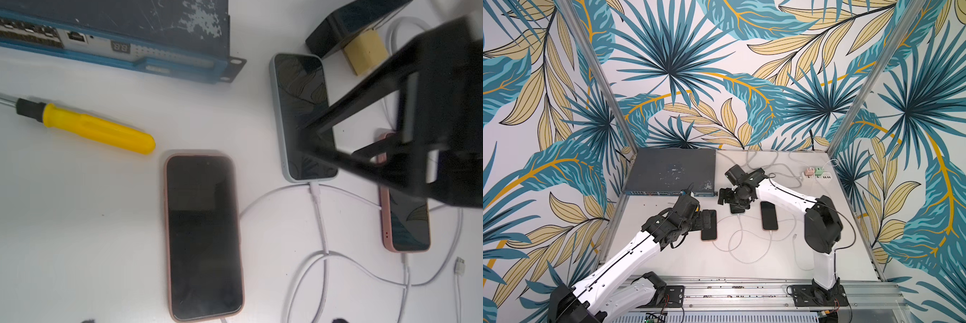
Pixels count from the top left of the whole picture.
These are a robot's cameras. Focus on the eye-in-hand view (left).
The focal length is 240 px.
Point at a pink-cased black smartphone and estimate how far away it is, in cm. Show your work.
Location: (203, 236)
Edge pixels: (165, 238), (239, 234)
Size in pixels = sqrt((239 - 165)**2 + (238 - 234)**2) = 74 px
True size ~ 7.6 cm
Depth = focal length * true size / size in pixels = 240 * 7.6 / 74 = 24.6 cm
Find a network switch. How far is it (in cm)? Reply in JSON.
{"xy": [129, 8], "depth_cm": 20.5}
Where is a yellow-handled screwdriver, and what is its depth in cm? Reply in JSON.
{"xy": [92, 127], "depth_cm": 21.0}
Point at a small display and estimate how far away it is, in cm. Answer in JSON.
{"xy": [119, 46], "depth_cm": 21.5}
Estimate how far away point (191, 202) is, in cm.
23.7
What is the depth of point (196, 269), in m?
0.229
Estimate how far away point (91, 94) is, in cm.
23.0
